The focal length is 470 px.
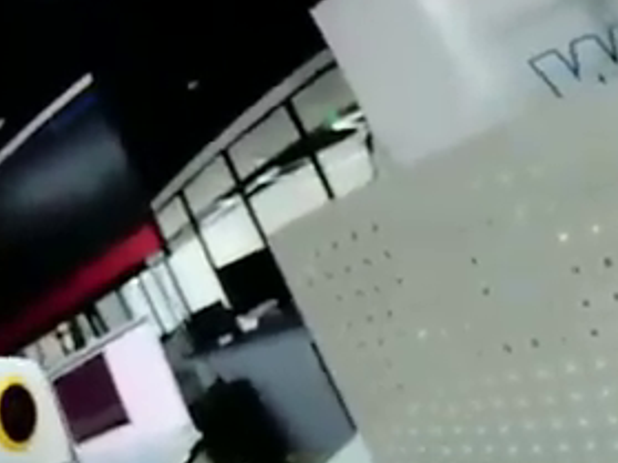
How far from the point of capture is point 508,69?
250.1 centimetres

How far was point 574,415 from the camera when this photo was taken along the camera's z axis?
31.8 cm

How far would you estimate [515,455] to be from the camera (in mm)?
366

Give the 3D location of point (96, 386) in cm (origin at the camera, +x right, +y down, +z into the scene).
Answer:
(-43.7, 29.4, 84.7)

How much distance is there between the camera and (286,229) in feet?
1.594

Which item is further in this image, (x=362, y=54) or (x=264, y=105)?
(x=264, y=105)

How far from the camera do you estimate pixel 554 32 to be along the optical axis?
2.250m

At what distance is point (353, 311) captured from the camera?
0.454 m

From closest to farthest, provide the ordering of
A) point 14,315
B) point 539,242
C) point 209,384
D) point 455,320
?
1. point 539,242
2. point 455,320
3. point 14,315
4. point 209,384

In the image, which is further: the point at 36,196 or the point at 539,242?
the point at 36,196

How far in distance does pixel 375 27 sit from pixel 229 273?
6.021 ft

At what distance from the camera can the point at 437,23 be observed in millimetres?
2502

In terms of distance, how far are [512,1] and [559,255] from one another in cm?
267.6

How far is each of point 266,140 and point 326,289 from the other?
4.193 meters

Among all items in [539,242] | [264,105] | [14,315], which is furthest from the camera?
[264,105]

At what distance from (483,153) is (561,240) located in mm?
83

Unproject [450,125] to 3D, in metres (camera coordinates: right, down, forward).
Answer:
(0.799, -0.642, 2.601)

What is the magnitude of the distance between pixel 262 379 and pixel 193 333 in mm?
750

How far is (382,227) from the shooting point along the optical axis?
1.323ft

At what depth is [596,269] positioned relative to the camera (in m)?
0.284

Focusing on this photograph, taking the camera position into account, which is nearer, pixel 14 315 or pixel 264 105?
pixel 14 315

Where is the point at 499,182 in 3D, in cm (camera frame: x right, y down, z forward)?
(13.6, -4.0, 32.1)

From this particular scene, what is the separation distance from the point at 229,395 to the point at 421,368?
240.3cm
